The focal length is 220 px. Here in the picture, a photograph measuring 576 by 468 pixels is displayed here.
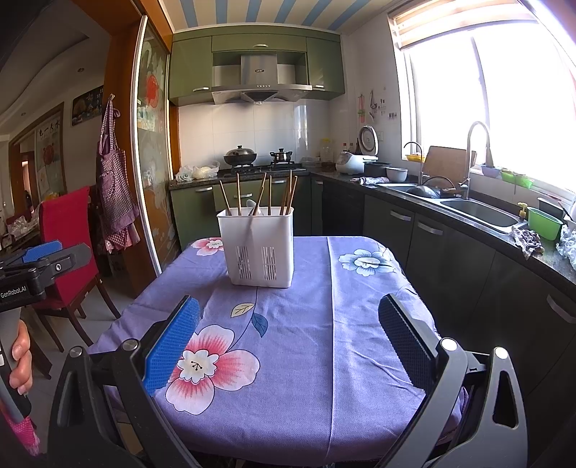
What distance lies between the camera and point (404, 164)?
1484 millimetres

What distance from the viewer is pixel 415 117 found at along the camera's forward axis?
4.452ft

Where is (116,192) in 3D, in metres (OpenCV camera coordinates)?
(-1.052, -0.279, 1.057)

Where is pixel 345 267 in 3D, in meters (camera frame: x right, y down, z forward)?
(0.142, 0.071, 0.520)

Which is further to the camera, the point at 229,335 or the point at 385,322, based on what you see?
the point at 229,335

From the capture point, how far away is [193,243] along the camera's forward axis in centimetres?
70.4

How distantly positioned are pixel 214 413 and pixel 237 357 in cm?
10.1

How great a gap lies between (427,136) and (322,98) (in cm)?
139.0

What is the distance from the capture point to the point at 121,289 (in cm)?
160.0

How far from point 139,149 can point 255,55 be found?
148.2cm

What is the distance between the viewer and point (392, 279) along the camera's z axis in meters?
0.451

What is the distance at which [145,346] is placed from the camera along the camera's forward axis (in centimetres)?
6.7

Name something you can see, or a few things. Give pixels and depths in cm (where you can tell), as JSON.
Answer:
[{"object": "red chair", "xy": [68, 245]}, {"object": "pale spoon", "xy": [252, 205]}, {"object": "white slotted utensil holder", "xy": [257, 247], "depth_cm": 42.2}, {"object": "purple flowered tablecloth", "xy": [306, 324], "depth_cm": 35.2}, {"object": "sink", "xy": [479, 212]}]

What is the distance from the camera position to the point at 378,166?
4.374 feet

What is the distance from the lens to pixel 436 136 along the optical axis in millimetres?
1221

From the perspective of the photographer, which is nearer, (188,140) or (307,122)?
(188,140)

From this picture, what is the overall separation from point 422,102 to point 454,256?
4.479 ft
